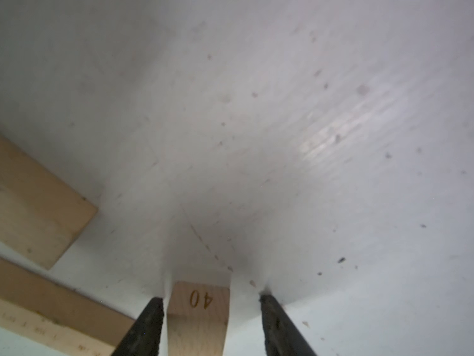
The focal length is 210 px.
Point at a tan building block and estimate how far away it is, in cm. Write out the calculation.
Position in the image: (197, 329)
Edges: (167, 330), (227, 330)
Size in pixels = 227 − 167 = 60 px
Actual size ≈ 2.4 cm
Depth = focal length × actual size / size in pixels = 210 × 2.4 / 60 = 8.4 cm
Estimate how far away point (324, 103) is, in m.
0.06
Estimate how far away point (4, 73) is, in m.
0.06
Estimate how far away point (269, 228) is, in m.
0.08
